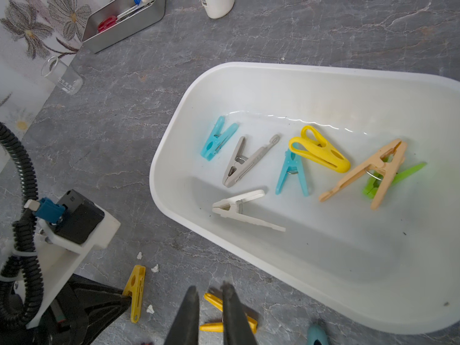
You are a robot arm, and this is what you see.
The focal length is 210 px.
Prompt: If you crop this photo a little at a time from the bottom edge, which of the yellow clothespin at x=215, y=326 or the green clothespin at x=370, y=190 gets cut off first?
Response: the yellow clothespin

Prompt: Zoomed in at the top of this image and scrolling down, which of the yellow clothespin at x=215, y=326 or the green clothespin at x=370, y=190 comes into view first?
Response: the green clothespin

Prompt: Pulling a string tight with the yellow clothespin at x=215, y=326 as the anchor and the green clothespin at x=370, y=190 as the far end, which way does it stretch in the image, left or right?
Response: right

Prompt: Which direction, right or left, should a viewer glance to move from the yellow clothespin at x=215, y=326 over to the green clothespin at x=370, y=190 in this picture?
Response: right

